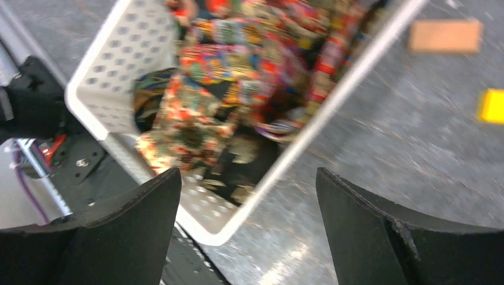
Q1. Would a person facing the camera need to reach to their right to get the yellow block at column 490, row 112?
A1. No

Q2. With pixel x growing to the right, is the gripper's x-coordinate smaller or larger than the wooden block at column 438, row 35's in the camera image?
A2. Smaller

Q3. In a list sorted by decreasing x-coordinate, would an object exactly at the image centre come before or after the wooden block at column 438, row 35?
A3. After

